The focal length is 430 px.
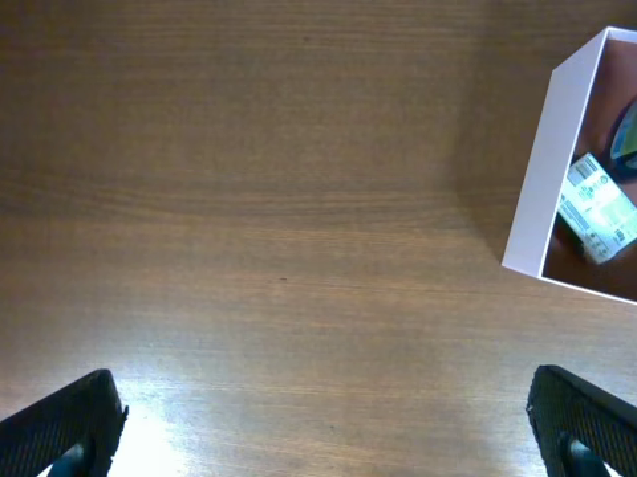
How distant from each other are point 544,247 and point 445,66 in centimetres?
20.4

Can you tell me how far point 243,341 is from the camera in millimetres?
447

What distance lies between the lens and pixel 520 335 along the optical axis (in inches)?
16.11

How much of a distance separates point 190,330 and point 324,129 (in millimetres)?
250

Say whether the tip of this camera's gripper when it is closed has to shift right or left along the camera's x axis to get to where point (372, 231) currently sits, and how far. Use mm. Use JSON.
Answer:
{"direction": "right", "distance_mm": 51}

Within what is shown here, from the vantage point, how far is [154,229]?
456mm

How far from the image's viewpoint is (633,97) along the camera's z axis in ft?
1.259

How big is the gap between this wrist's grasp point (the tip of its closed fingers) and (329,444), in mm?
387

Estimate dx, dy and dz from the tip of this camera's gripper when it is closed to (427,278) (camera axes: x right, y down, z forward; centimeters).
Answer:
(10.6, 0.6, 32.4)

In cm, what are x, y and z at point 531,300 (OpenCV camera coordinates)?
(20.5, 5.9, 40.7)

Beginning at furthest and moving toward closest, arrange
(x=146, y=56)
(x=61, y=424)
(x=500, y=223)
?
(x=146, y=56)
(x=500, y=223)
(x=61, y=424)

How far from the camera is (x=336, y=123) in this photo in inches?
16.80

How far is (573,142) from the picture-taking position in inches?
12.02

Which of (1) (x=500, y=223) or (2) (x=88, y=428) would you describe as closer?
(2) (x=88, y=428)

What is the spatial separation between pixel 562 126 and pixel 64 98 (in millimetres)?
488

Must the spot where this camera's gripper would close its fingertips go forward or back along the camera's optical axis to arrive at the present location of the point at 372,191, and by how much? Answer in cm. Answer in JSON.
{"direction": "forward", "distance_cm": 32.9}

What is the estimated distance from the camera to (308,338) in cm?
43.8

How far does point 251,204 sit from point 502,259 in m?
0.253

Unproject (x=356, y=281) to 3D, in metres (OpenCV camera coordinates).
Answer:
(0.038, 0.043, 0.429)

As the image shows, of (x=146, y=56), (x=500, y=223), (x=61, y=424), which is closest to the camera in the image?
(x=61, y=424)

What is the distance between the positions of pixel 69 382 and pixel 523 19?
59.8 centimetres

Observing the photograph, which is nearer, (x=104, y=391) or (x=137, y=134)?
(x=104, y=391)

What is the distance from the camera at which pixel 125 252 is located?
0.461m

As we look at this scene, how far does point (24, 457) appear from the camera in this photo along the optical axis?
0.221 ft

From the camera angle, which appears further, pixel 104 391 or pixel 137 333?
pixel 137 333

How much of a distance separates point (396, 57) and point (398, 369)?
1.007ft

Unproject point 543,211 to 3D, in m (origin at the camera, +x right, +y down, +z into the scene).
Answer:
(0.176, -0.021, 0.331)
